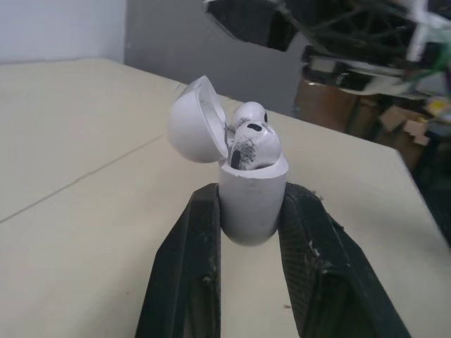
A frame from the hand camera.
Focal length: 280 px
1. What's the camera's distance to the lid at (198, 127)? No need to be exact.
I'd say 7 centimeters.
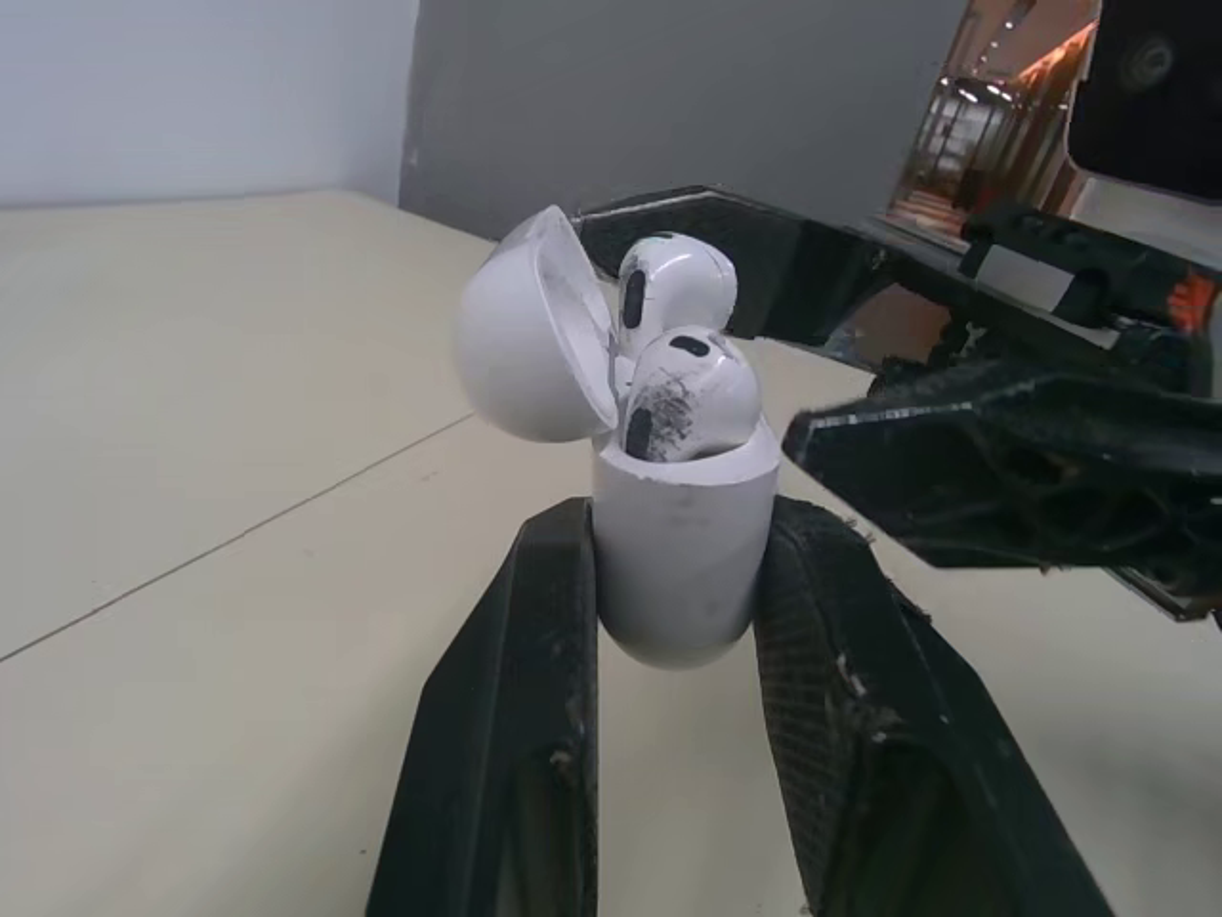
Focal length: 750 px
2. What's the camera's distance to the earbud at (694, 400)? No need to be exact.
I'd say 7 centimeters.
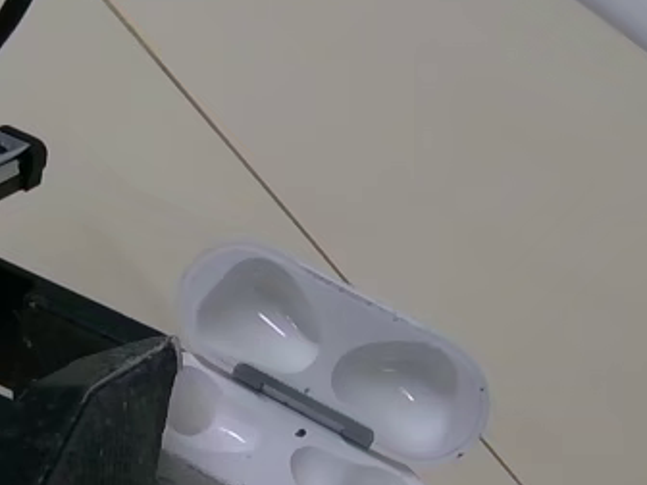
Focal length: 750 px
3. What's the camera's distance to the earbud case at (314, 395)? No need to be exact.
I'd say 12 centimeters.
